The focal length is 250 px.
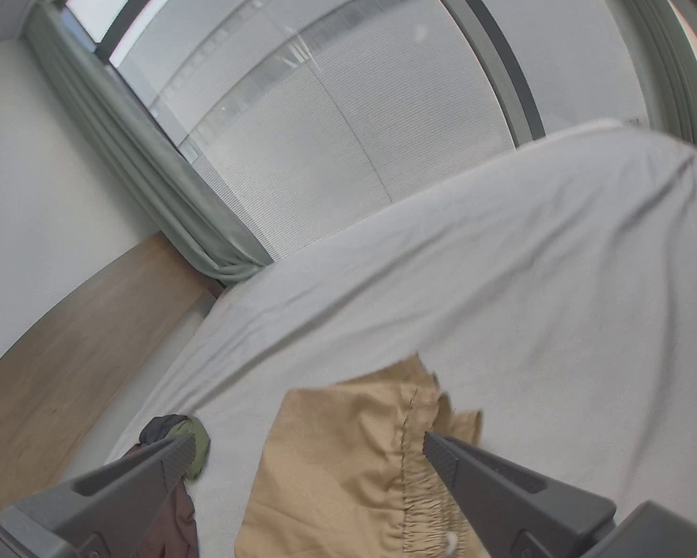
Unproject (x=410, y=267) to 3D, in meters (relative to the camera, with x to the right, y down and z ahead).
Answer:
(0.126, -0.025, 0.507)

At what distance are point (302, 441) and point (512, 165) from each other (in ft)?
3.001

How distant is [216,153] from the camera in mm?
1031

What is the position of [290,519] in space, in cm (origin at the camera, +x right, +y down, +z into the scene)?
(-4.6, 22.1, 15.9)

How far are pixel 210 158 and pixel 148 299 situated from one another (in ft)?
2.419

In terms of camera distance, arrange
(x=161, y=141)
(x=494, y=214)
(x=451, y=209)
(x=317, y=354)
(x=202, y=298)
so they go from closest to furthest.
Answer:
(x=317, y=354) → (x=494, y=214) → (x=451, y=209) → (x=161, y=141) → (x=202, y=298)

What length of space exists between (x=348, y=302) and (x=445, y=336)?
23.4 cm

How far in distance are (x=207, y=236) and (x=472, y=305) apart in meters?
1.136

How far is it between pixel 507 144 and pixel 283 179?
99.1 centimetres

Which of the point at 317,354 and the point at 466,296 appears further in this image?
the point at 317,354

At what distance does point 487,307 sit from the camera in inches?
12.67

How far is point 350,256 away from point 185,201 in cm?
84.8

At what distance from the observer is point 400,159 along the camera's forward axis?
3.282 ft

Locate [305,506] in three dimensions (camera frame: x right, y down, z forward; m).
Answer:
(-0.033, 0.211, 0.170)

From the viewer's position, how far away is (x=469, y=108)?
873 mm

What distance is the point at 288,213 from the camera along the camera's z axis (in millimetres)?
1155

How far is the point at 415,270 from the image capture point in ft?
1.596

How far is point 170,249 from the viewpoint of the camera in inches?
41.19

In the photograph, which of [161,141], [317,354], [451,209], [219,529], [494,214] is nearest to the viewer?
[219,529]

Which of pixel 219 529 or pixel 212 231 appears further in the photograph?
pixel 212 231

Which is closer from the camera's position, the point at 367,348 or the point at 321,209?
the point at 367,348

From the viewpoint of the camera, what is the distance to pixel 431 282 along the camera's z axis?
43.0 cm

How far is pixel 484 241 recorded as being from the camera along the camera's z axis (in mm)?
450
